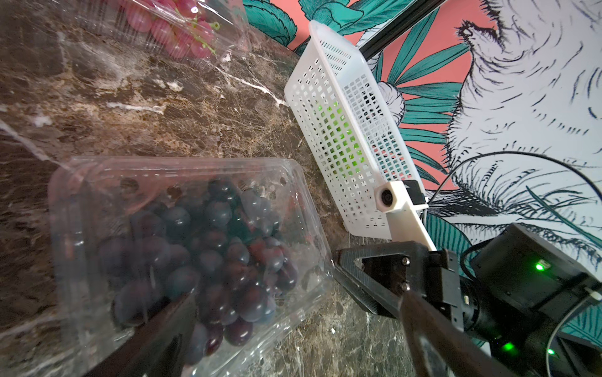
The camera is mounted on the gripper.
Check the distance from my fingertips to the white basket at pixel <333, 96>. Use centimetres. Roughly is fine. Write numbers in words. twenty-seven centimetres
The container at pixel <91, 220>: nearer than 30 centimetres to the end effector's fingertips? Return a boolean. true
